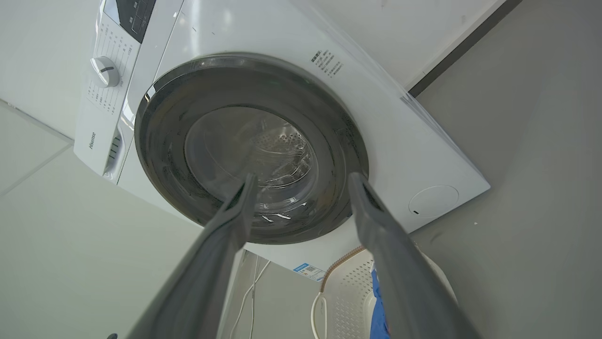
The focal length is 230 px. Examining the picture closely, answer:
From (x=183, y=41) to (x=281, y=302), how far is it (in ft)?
3.404

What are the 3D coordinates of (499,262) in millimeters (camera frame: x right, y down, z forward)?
(409, 193, 459)

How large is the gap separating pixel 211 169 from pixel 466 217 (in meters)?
0.646

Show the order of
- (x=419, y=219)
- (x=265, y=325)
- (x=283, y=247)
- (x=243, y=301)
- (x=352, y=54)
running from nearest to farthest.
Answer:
(x=352, y=54), (x=419, y=219), (x=283, y=247), (x=265, y=325), (x=243, y=301)

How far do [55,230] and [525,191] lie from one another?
1.471 m

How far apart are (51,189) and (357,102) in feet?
3.993

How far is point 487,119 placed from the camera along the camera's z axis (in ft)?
2.152

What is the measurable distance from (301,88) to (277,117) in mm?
121

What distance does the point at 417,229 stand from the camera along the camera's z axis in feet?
2.133

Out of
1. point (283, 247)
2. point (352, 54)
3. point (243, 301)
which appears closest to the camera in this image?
point (352, 54)

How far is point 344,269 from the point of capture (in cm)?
63.3

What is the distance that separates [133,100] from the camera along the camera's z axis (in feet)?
1.499

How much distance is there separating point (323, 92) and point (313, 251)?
0.511 m

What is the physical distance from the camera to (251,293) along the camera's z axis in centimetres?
129.4

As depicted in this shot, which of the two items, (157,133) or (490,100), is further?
(490,100)

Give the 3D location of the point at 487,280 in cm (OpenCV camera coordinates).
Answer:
(38.6, 23.1, 46.1)

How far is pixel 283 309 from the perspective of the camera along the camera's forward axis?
981 millimetres

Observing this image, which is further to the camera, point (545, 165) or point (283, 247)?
point (283, 247)

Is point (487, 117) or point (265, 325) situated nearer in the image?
point (487, 117)

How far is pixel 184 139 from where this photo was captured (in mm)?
495

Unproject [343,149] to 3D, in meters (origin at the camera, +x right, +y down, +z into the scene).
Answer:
(0.082, -0.035, 0.433)

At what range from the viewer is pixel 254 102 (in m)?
0.414

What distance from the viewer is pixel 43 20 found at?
0.768m
